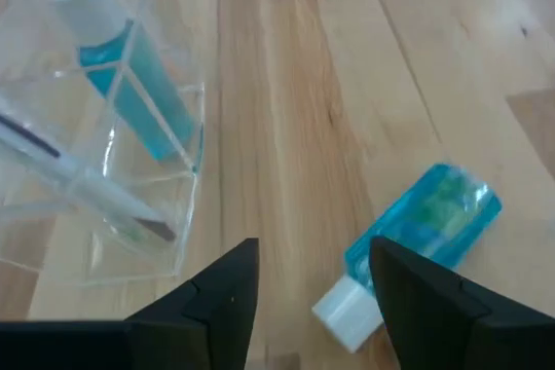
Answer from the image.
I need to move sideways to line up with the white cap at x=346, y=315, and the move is 0.5 in right.
